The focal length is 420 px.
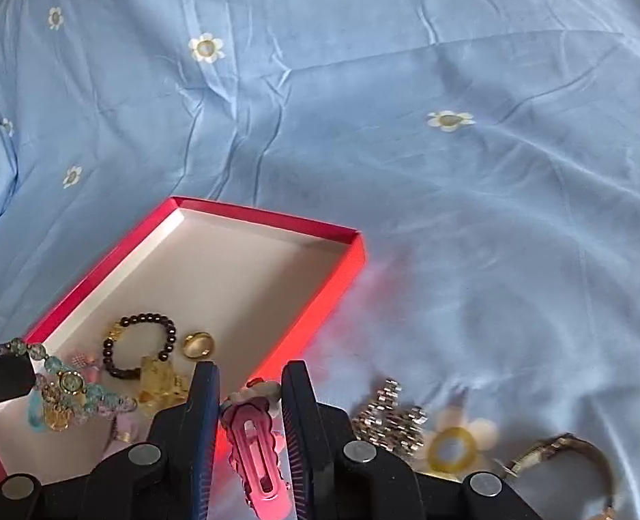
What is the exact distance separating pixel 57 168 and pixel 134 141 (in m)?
0.210

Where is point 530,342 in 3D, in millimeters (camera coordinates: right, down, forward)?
(120, 45, 211)

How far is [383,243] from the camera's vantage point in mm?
303

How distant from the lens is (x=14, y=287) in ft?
1.452

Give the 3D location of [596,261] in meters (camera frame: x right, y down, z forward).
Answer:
(0.172, 0.000, 0.218)

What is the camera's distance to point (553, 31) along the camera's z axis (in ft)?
1.170

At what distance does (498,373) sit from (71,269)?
17.11 inches

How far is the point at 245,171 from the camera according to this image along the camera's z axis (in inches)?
17.54

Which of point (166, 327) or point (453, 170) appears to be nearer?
point (166, 327)

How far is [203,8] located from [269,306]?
435 millimetres

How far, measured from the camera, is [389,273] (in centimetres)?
28.4

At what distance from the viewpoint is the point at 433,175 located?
32.8cm

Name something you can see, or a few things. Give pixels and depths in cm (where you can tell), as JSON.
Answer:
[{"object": "gold watch", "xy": [572, 479], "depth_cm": 15.1}, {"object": "silver chain", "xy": [394, 422]}, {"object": "green crystal bead bracelet", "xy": [63, 383]}, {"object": "pink hair clip", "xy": [257, 452], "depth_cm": 11.3}, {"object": "yellow flower ring", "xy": [453, 442]}]

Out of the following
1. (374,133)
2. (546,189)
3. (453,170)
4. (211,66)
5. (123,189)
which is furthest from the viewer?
(123,189)

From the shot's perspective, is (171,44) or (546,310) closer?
(546,310)

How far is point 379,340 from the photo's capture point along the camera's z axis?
0.813 ft

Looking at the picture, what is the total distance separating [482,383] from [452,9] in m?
0.407

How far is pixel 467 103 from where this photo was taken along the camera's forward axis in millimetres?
393
